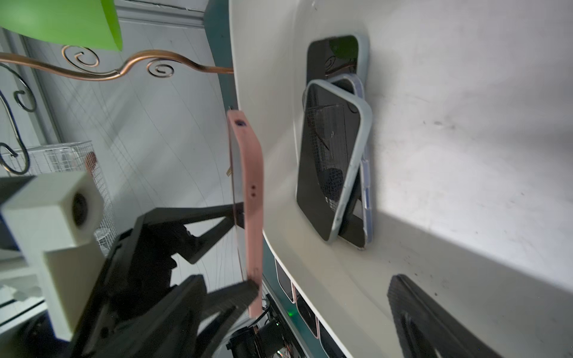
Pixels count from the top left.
From the camera's viewpoint, the closer of the point at [300, 81] and the point at [478, 222] is the point at [478, 222].
From the camera's viewpoint, the closer of the point at [343, 126] and the point at [185, 292] is the point at [185, 292].
From the camera's viewpoint, the closer of the point at [277, 30] and the point at [137, 138] is the point at [277, 30].
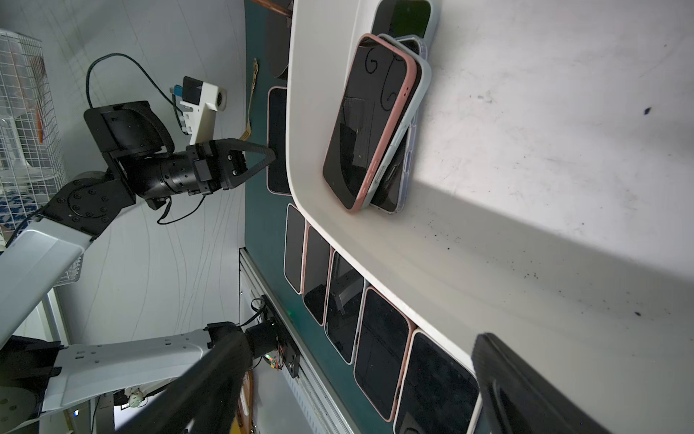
From the camera's viewpoint, the closer of the point at [596, 279] and the point at [382, 163] is the point at [596, 279].
From the camera's viewpoint, the closer of the point at [326, 119] and the point at [231, 159] is the point at [326, 119].
From the camera's viewpoint, the closer of the point at [570, 317] and the point at [462, 241] is the point at [570, 317].
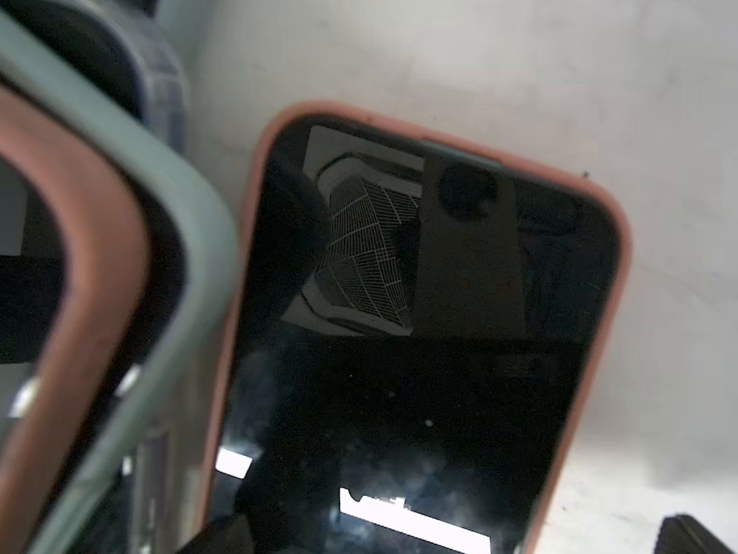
From the camera's viewpoint, the closer of the point at [732, 99] and the point at [387, 512] is the point at [732, 99].
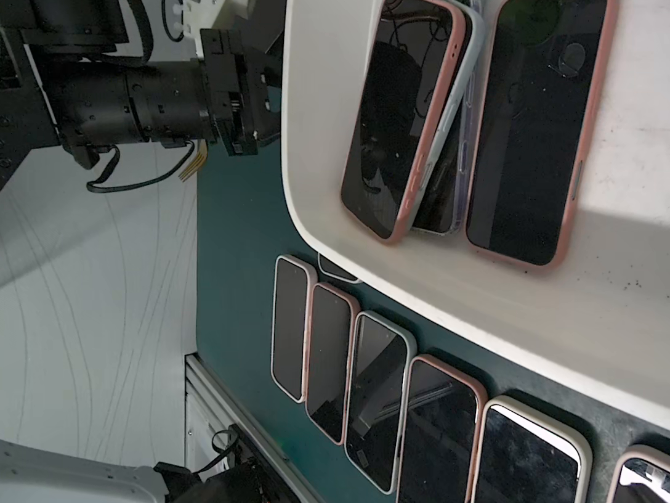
From the camera's viewpoint, the closer of the point at [393, 165] and the point at [76, 290] is the point at [393, 165].
